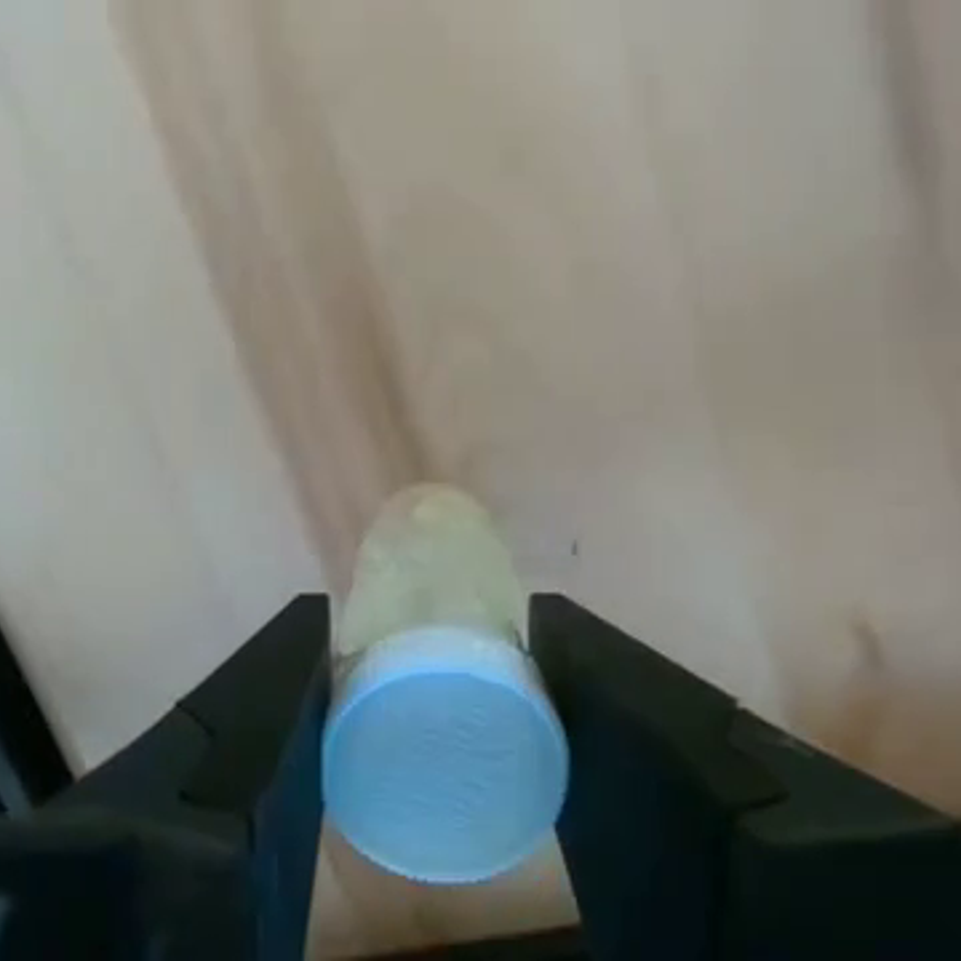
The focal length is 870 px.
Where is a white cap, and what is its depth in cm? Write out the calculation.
Pixel: (444, 738)
Edges: (445, 628), (445, 882)
Apparent span = 882 - 628 = 254 px
True span ≈ 2.6 cm
Distance = focal length · true span / apparent span = 870 · 2.6 / 254 = 8.9 cm
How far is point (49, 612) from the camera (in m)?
0.173
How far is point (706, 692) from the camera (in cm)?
7.6
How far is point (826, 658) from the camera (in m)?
0.149
